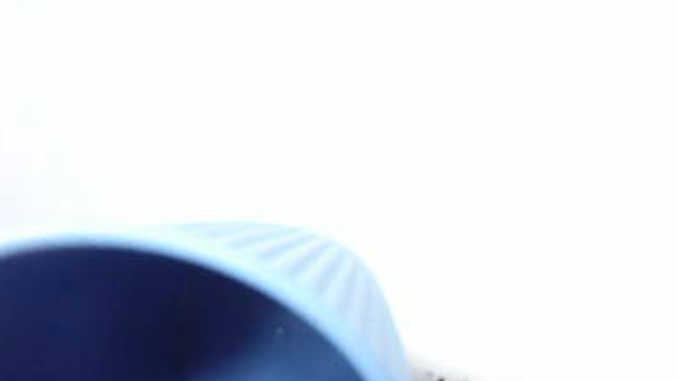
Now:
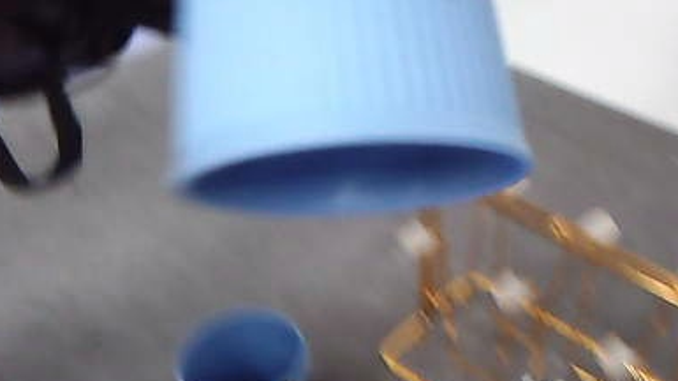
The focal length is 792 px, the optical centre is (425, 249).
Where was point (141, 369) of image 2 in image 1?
out of view
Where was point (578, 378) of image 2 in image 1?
out of view
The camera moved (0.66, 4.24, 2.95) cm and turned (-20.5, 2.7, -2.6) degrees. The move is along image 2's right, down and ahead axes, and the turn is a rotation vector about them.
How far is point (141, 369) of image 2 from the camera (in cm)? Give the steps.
Match in image 1: out of view, so can't triangulate
Estimated depth ≈ 63.6 cm
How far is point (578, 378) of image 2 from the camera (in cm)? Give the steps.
Match in image 1: out of view, so can't triangulate
Estimated depth ≈ 63.7 cm
